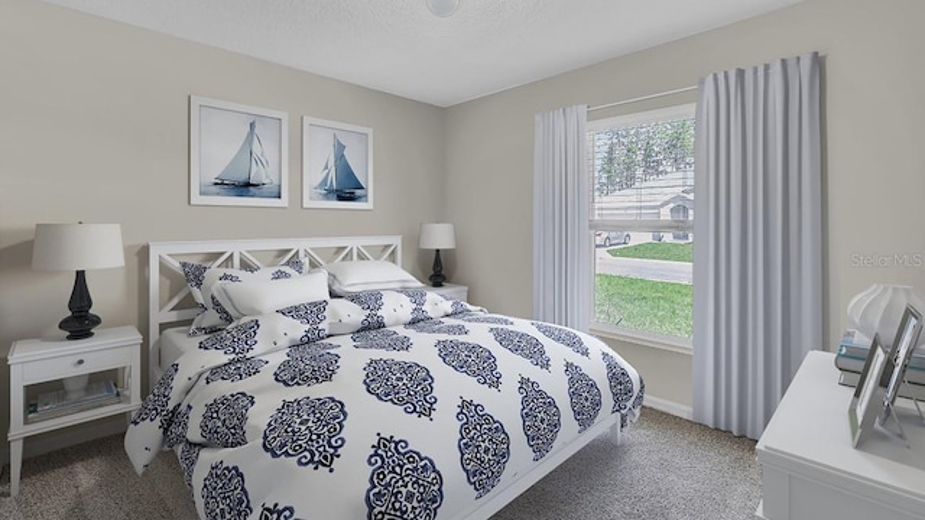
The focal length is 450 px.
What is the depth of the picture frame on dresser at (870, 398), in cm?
104.2
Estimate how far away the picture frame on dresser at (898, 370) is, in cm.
104.1
